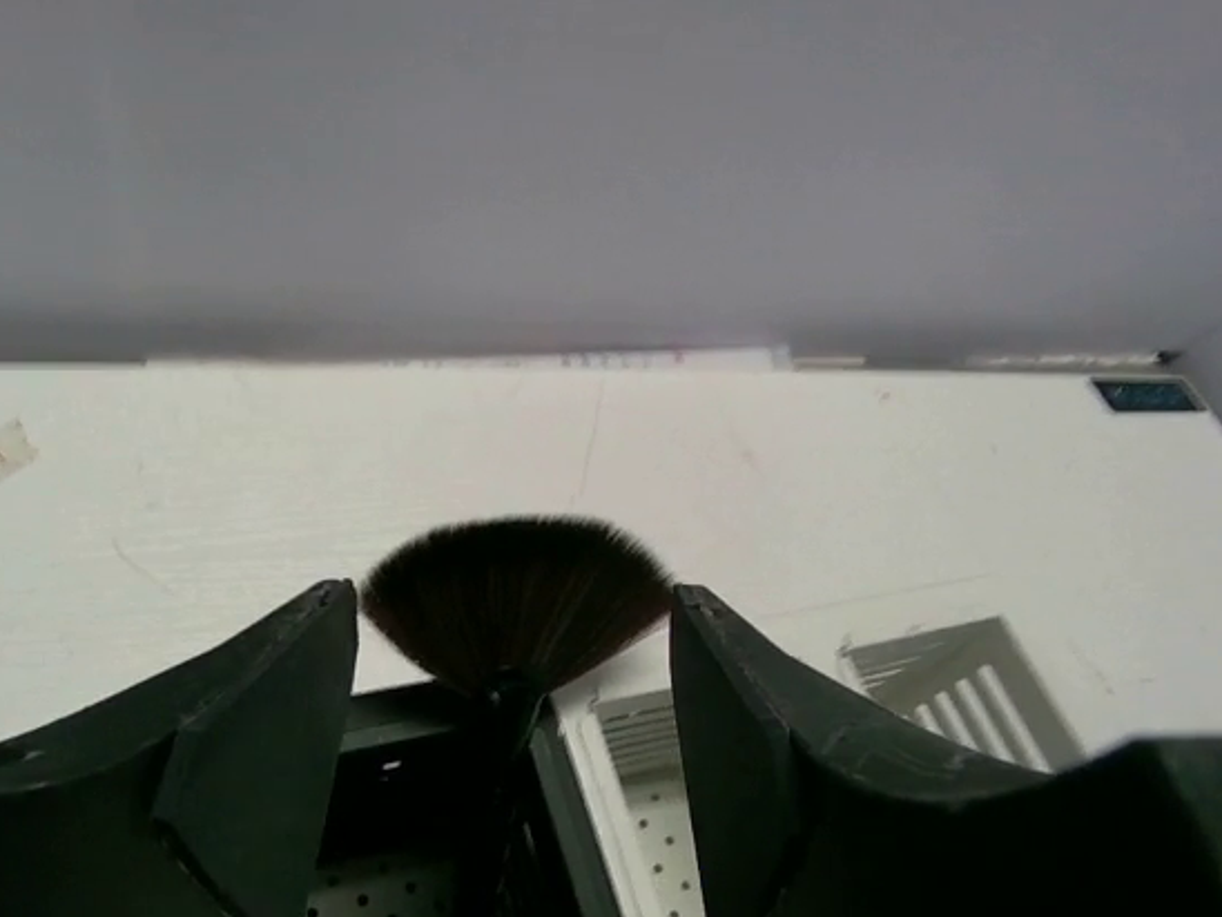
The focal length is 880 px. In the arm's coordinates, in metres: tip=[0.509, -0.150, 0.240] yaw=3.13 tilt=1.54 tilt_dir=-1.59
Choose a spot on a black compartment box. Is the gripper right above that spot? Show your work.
Black compartment box: at (402, 855)
Going straight down, the gripper lands at: (355, 892)
Error right in the picture ≈ 0.015 m
Error up in the picture ≈ 0.013 m
Picture right, in the arm's axes = (cos(yaw), sin(yaw)) = (cos(3.13), sin(3.13)) = (-1.000, 0.012)
Picture up, in the arm's axes = (-sin(yaw), cos(yaw)) = (-0.012, -1.000)
Move = error right × picture right + error up × picture up = 0.015 × (-1.000, 0.012) + 0.013 × (-0.012, -1.000) = (-0.015, -0.013) m
New position = tip + move = (0.509, -0.150) + (-0.015, -0.013) = (0.494, -0.163) m
Length of the move = √((-0.015)² + (-0.013)²) = 0.01985 m
Lined up (within 0.02 m)? 0.01985 < 0.02, so yes
